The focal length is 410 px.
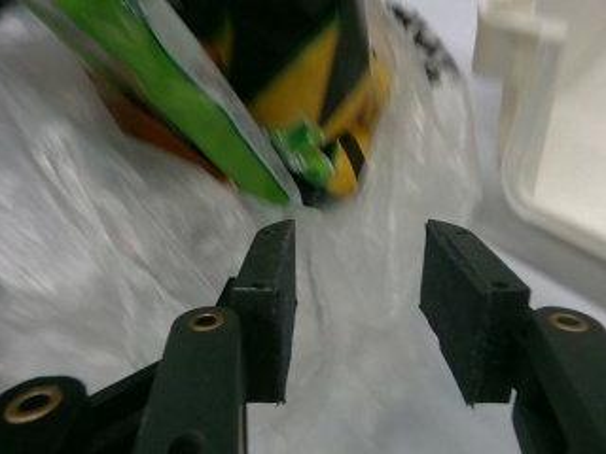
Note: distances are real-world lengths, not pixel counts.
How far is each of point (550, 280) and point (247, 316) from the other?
0.439 feet

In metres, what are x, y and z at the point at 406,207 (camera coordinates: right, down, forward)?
(0.046, -0.009, 0.182)

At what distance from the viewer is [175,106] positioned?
0.124 m

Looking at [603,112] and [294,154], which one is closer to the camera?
[294,154]

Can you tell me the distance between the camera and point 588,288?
0.489 feet

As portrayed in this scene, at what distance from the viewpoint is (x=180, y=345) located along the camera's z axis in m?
0.065

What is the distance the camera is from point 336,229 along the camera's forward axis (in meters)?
0.181

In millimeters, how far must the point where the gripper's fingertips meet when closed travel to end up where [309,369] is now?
59

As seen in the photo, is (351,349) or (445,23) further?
(445,23)

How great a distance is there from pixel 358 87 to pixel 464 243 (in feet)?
0.328

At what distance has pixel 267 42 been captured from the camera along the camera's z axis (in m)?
0.145

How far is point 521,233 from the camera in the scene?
0.563 ft

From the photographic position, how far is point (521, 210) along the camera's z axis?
6.02 inches

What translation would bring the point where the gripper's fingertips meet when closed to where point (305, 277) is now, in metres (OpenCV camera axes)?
(-0.013, 0.014, 0.058)

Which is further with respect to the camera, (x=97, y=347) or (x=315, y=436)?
(x=97, y=347)

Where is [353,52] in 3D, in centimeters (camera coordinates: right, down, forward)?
(1.9, -6.5, 15.2)

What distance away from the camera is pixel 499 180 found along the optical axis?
7.62 inches

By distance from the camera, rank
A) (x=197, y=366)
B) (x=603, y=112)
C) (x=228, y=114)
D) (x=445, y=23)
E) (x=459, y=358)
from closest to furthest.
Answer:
(x=197, y=366)
(x=459, y=358)
(x=228, y=114)
(x=603, y=112)
(x=445, y=23)

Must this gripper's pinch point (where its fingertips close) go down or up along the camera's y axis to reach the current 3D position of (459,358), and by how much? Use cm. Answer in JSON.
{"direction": "down", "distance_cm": 2.0}

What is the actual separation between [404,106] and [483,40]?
54mm

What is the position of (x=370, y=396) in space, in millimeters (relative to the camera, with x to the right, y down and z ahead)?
(23, 58, 139)

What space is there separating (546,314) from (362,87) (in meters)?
0.126

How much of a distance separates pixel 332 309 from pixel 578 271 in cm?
9.8

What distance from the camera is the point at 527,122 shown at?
14.1 cm

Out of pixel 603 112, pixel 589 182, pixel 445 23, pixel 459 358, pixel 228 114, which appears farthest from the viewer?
pixel 445 23

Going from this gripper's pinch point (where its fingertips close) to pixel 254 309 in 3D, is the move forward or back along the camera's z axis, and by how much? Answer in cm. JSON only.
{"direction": "back", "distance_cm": 3.8}

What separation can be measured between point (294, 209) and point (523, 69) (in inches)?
4.07
